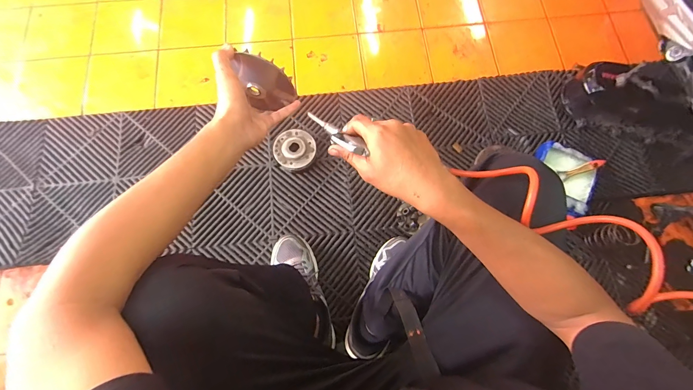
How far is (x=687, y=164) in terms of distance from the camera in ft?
2.332

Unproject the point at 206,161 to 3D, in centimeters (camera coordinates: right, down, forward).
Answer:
(-16.4, -3.9, 36.3)

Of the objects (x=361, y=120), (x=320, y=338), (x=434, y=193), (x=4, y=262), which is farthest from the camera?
(x=4, y=262)

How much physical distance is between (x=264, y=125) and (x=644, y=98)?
873 millimetres

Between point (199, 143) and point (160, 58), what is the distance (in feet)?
2.418

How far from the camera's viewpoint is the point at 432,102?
0.874 metres

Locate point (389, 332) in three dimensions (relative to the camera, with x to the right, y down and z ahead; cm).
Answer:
(7.9, 25.1, 56.7)

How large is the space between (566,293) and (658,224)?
58.6cm

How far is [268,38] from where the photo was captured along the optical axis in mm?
936

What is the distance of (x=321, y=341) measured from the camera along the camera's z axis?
592 mm

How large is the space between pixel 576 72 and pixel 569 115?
0.129 meters

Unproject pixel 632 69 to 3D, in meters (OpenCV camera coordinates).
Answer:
(0.655, -0.288, 0.710)

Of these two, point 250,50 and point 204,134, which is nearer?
point 204,134

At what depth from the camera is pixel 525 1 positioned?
985 mm

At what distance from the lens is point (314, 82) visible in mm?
893

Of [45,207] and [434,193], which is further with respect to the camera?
[45,207]

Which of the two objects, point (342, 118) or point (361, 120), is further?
point (342, 118)

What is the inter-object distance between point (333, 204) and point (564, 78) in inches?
29.22

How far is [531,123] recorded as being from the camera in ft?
2.810

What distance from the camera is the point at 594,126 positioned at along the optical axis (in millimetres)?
827

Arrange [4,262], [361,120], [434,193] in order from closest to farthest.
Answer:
[434,193], [361,120], [4,262]

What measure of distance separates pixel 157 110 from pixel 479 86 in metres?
0.902

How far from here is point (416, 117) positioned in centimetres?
86.4
